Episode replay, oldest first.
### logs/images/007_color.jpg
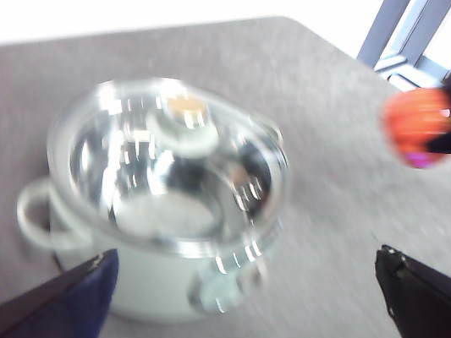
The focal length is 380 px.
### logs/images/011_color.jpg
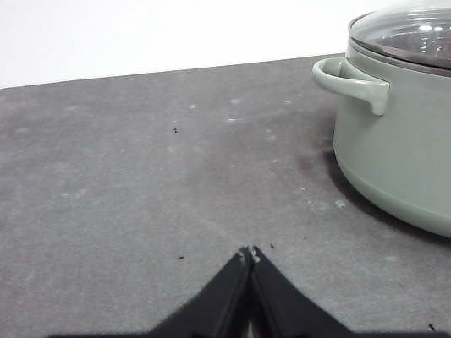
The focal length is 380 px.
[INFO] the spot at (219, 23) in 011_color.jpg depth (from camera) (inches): 29.3
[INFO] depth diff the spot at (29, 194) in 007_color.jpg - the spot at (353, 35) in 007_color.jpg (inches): -50.3
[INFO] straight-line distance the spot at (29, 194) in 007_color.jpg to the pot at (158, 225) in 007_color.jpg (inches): 6.8
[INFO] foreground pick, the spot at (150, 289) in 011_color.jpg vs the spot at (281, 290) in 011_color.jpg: spot at (281, 290) in 011_color.jpg
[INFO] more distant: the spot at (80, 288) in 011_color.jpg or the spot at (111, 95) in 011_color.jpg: spot at (111, 95) in 011_color.jpg
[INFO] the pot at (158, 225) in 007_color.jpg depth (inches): 19.3
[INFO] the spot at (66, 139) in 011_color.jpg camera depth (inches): 20.3
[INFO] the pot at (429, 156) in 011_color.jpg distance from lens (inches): 10.1
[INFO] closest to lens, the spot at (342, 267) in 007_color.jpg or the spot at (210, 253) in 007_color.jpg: spot at (210, 253) in 007_color.jpg
